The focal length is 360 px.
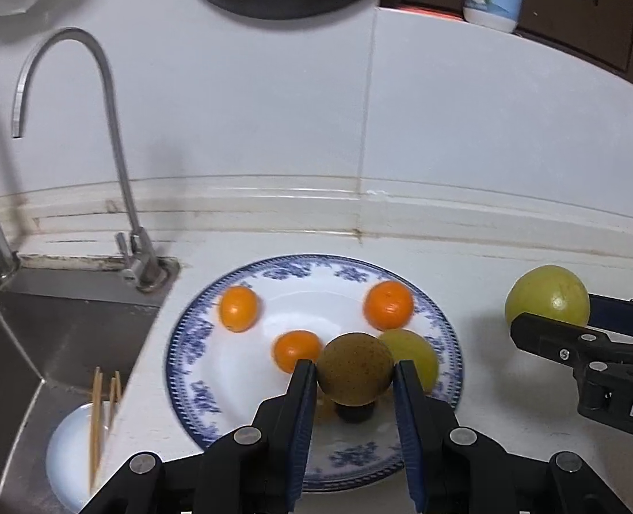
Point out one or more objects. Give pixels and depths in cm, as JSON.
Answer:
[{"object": "yellow-green fruit", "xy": [416, 349], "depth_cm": 20.9}, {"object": "blue-patterned plate", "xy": [359, 456], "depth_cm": 18.4}, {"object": "brown round fruit", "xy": [355, 369], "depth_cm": 11.3}, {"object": "faucet", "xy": [144, 262], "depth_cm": 32.1}]

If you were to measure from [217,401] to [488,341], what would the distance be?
222mm

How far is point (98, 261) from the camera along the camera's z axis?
370 mm

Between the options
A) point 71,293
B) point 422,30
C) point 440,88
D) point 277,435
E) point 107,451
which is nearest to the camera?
point 277,435

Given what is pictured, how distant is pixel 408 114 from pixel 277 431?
1.080ft

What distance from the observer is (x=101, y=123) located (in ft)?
1.126

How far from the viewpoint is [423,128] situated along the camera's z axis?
338 mm

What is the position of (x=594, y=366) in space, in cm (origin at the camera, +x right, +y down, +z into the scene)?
(9.7, 3.7, 9.1)

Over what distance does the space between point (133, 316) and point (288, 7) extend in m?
0.322

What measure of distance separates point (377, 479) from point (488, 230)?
1.046ft

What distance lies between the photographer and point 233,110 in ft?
1.112

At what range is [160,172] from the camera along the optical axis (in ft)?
1.252

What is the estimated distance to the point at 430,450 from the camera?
0.073m

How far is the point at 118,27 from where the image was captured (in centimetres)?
27.7

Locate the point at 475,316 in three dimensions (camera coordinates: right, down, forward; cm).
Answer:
(14.3, 5.3, 29.3)

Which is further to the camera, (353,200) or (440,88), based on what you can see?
(353,200)

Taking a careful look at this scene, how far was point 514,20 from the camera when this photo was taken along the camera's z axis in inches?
10.52

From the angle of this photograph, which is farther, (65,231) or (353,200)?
(65,231)
